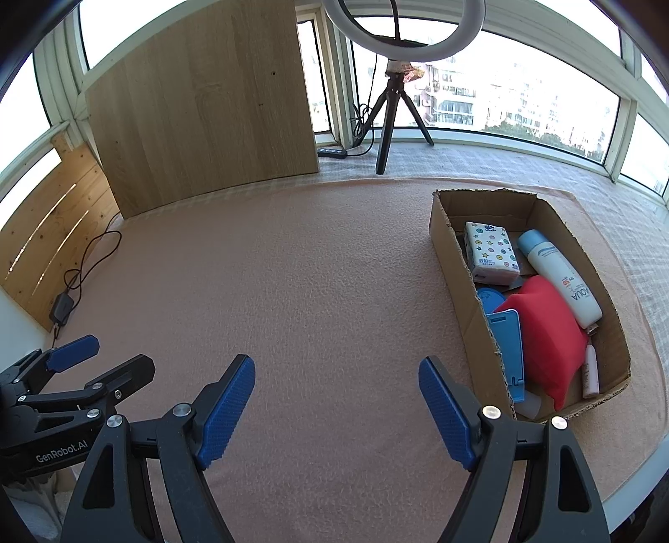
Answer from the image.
> Between the spot at pixel (x=279, y=326) and the spot at pixel (x=192, y=95), how much farther out is the latter, in inches?
2.5 inches
> I'm wondering how far the spot at pixel (x=372, y=193) is from the cardboard box at (x=450, y=255). [inches]
7.7 inches
> Which is farther from the spot the photo was taken from, the spot at pixel (x=372, y=193) or the spot at pixel (x=270, y=313)?
The spot at pixel (x=372, y=193)
> Need depth of the cardboard box at (x=450, y=255) from the camera. [inches]
9.3 inches
> Is it the case that the spot at pixel (x=264, y=95) lies farther from the camera than the spot at pixel (x=260, y=299)?
Yes
> Guess how far the spot at pixel (x=276, y=298) is from the lens. [inches]
11.2 inches
